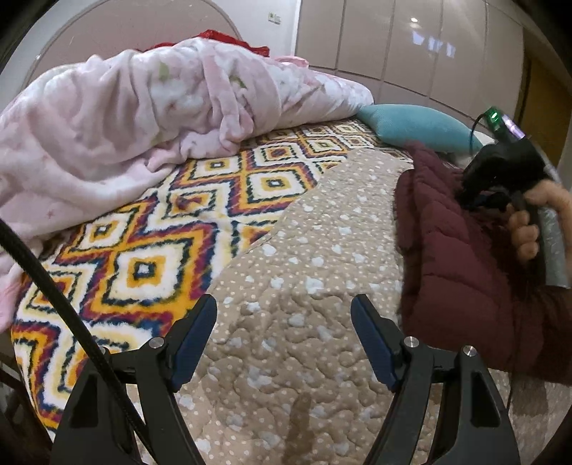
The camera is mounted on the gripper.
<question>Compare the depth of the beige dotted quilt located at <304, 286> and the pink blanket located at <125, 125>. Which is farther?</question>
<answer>the pink blanket</answer>
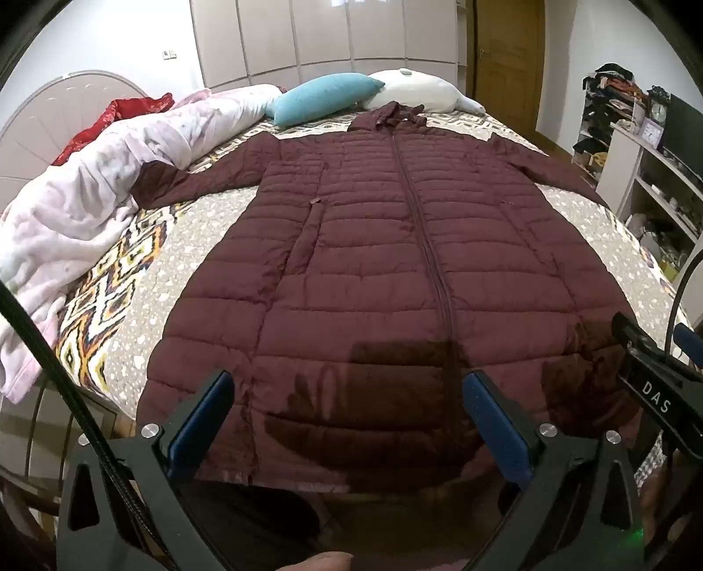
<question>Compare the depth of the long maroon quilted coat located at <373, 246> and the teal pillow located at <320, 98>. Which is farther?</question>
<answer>the teal pillow</answer>
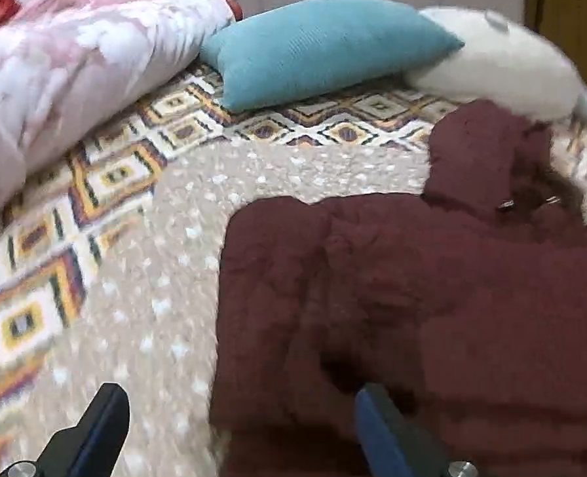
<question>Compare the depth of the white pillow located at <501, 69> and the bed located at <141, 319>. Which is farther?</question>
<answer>the white pillow</answer>
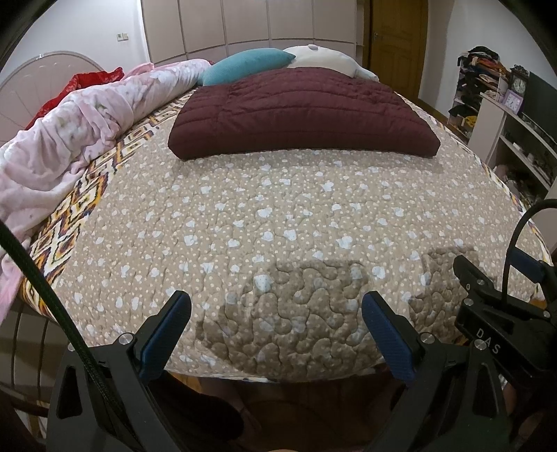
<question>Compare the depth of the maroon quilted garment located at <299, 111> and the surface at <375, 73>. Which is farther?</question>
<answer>the surface at <375, 73></answer>
